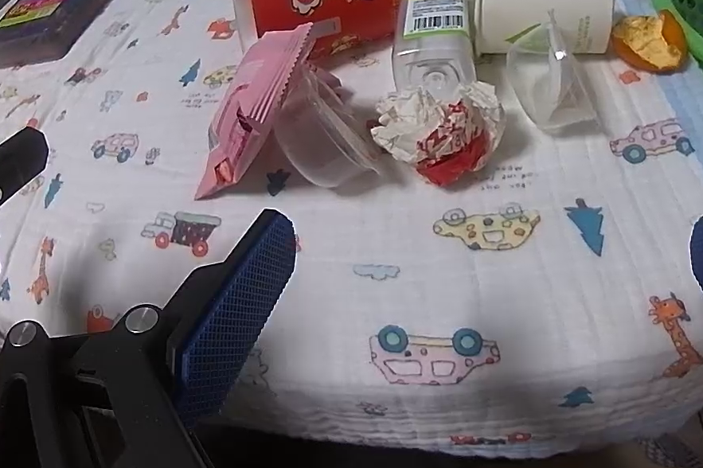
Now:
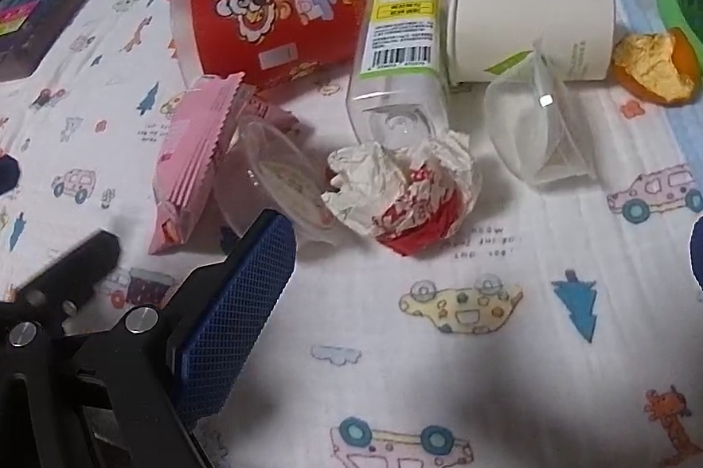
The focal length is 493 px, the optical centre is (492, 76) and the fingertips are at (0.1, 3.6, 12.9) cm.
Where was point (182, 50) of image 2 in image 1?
[241, 18]
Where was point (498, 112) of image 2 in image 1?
[517, 76]
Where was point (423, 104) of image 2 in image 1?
[456, 60]
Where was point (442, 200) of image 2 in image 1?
[473, 134]
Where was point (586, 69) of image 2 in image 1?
[590, 42]
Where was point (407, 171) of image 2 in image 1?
[446, 107]
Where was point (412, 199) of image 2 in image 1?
[451, 126]
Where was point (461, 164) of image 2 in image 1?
[490, 103]
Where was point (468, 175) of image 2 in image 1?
[495, 112]
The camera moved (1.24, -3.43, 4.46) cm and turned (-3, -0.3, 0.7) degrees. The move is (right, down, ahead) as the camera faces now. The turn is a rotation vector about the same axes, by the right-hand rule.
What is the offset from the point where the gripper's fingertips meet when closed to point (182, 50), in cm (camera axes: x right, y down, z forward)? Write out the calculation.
In image 1: (241, 18)
Lens distortion: too large to triangulate
Depth ≈ 22.5 cm
Right of the camera ≈ -16.6 cm
Down from the camera ≈ -1.4 cm
Offset = (right, down, depth) - fingertips = (-16.6, -1.4, 22.5) - (0.1, 3.6, 12.9) = (-16.7, -5.0, 9.6) cm
Would closing now pinch that exact spot? no
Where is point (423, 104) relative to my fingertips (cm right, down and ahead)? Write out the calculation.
In image 1: (456, 60)
Lens distortion: small
With the camera's turn undone = (456, 60) rotated by (3, 0.3, -0.7) degrees = (458, 35)
Disparity in y = 35 - 104 = -69 px
Pixels from centre = 35 - 76 = -41 px
Depth = (focal length * move down - pixels from centre * move ahead) / disparity = (493 * (-3.43) - (-41) * 4.46) / (-69) = (-1690.99 - (-182.86)) / (-69) = -1508.13 / (-69) = 21.9 cm
Right of the camera = (x - centre x) * depth / focal length = (423 - 492) * 21.9 / 493 = -3.1 cm
Down from the camera = (y - centre y) * depth / focal length = (104 - 76) * 21.9 / 493 = 1.2 cm
Offset = (right, down, depth) - fingertips = (-3.1, 1.2, 21.9) - (0.1, 3.6, 12.9) = (-3.2, -2.4, 9.0) cm
Would closing now pinch that exact spot? no
